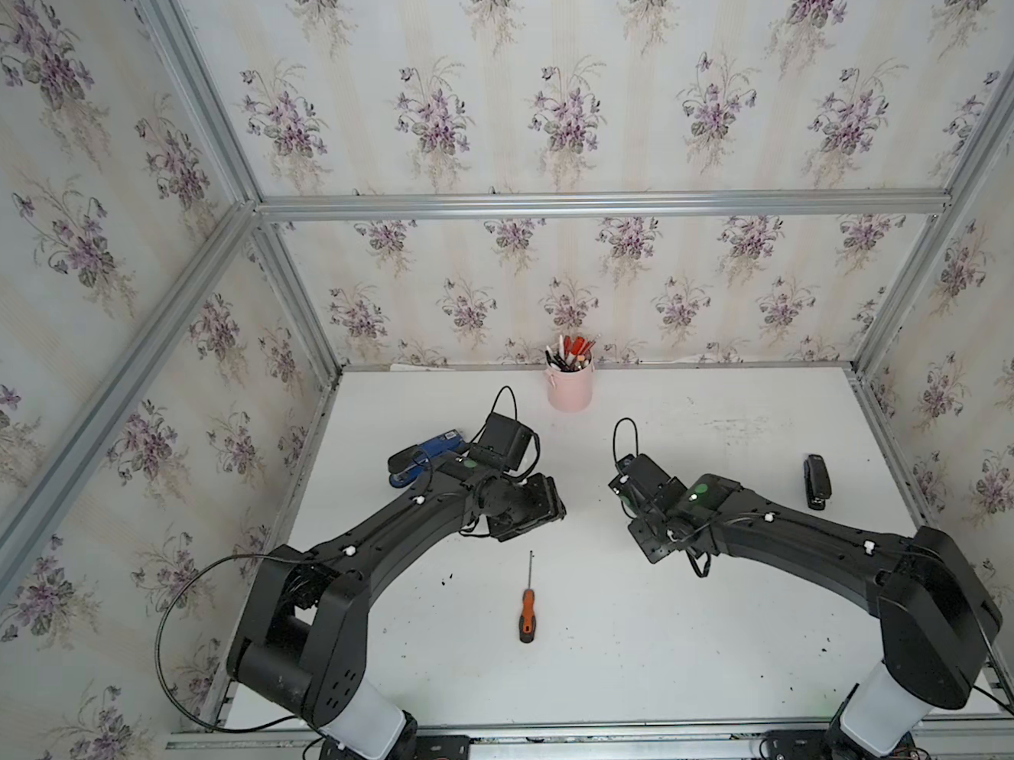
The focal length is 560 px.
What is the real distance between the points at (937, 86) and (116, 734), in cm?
144.2
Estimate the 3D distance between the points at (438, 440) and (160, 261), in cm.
49.2
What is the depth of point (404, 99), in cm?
85.9
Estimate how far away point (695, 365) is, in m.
1.272
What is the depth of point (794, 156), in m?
0.935
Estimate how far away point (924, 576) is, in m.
0.512
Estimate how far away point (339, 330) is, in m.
1.184
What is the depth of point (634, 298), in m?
1.144
